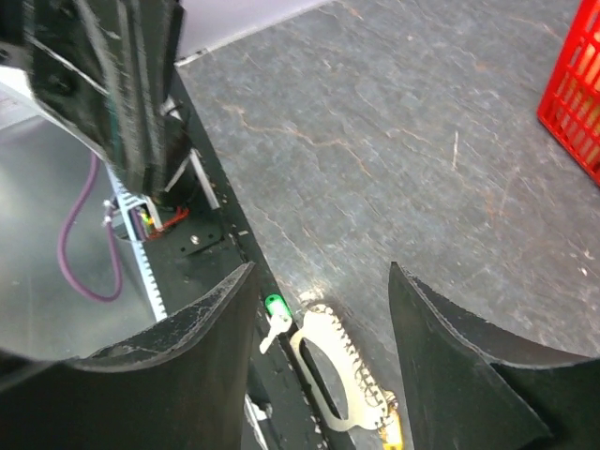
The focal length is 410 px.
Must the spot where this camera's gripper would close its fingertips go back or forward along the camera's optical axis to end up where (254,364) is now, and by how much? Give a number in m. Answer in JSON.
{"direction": "forward", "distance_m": 0.335}

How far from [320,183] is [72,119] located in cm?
42.4

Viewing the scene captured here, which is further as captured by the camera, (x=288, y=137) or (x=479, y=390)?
(x=288, y=137)

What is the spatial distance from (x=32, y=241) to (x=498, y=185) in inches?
25.75

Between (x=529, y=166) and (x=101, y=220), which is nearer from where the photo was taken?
(x=529, y=166)

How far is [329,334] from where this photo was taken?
483 millimetres

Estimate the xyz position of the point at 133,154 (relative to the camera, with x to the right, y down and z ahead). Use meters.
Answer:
(-0.057, -0.024, 0.143)

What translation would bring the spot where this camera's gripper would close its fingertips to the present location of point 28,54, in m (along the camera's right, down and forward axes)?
(-0.118, -0.087, 0.020)

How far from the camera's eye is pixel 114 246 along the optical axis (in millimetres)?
567

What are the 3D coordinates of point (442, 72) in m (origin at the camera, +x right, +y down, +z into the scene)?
(0.229, -0.245, 0.633)

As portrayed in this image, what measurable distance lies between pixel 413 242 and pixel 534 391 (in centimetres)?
49.5

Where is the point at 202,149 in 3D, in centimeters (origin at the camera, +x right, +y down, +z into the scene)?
(-14.7, -11.4, 62.3)

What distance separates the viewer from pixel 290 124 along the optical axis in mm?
623

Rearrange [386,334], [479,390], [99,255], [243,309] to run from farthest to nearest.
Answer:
1. [99,255]
2. [386,334]
3. [243,309]
4. [479,390]

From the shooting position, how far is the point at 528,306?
474 mm

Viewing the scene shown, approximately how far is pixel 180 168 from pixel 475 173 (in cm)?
39.6

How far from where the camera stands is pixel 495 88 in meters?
0.609

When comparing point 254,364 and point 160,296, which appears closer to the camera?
point 254,364

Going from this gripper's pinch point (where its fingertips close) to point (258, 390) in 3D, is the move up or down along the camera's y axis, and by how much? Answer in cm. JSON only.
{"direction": "down", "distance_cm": 17.4}

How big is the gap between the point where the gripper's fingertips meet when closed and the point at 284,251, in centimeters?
39.2

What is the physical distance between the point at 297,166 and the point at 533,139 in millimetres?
348

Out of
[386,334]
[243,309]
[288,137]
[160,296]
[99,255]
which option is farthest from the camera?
[288,137]

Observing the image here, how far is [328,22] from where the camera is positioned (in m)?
0.702

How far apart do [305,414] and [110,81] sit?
1.359ft

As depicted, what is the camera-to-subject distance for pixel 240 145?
2.025ft

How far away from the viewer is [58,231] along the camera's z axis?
0.589 metres

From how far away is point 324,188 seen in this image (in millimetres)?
571
